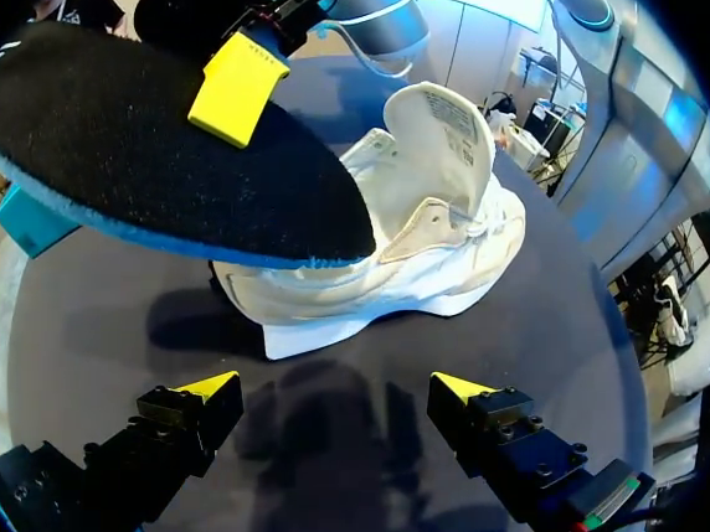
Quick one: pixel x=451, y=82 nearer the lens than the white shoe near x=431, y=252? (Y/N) N.
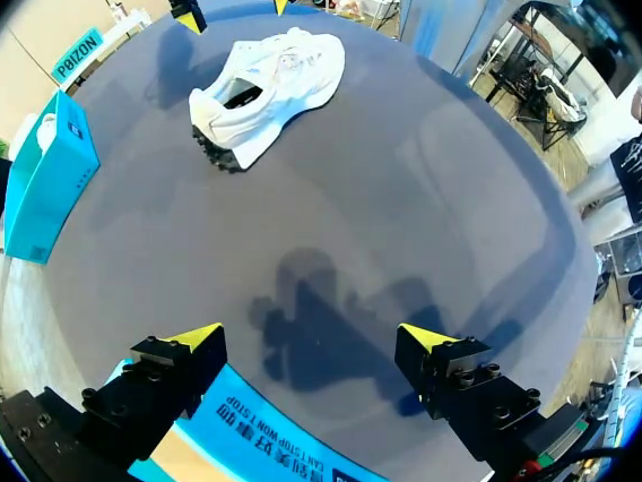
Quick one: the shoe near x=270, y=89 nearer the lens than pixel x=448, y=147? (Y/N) Y.
